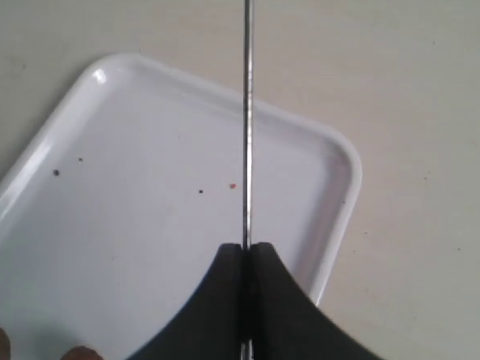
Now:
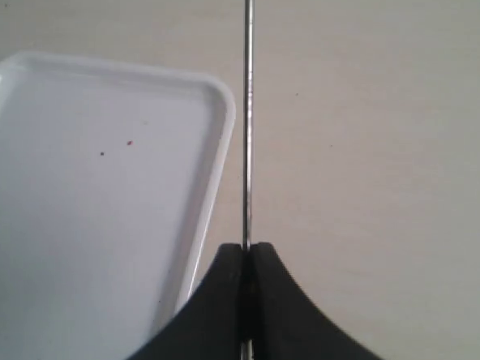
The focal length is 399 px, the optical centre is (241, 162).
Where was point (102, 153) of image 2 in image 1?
[200, 190]
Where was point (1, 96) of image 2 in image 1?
[96, 97]
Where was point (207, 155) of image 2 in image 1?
[319, 220]
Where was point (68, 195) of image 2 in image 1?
[155, 228]
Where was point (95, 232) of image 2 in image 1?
[180, 279]
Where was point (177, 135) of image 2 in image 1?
[287, 187]
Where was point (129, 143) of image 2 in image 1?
[231, 185]
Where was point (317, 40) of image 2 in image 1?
[456, 119]
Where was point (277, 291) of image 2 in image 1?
on the gripper
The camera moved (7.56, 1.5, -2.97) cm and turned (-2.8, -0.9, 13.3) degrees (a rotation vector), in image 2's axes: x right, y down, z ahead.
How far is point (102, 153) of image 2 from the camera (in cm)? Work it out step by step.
In image 1: (200, 190)
Lens distortion: small
With the camera's turn undone = (200, 190) rotated by (2.8, 0.9, -13.3) degrees = (212, 179)
Shift in x = 212 − 102 = 110 px
Pixels from centre = 212 − 241 = -29 px
Depth = (focal length × move right − pixels from centre × move ahead) / shift = (399 × 7.56 − (-29) × (-2.97)) / 110 = (3016.44 − 86.13) / 110 = 2930.31 / 110 = 26.6 cm
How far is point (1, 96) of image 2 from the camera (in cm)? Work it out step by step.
In image 1: (96, 97)
Lens distortion: small
With the camera's turn undone = (96, 97) rotated by (2.8, 0.9, -13.3) degrees = (89, 112)
Shift in x = 89 − 1 = 88 px
Pixels from centre = 89 − 241 = -152 px
Depth = (focal length × move right − pixels from centre × move ahead) / shift = (399 × 7.56 − (-152) × (-2.97)) / 88 = (3016.44 − 451.44) / 88 = 2565 / 88 = 29.1 cm
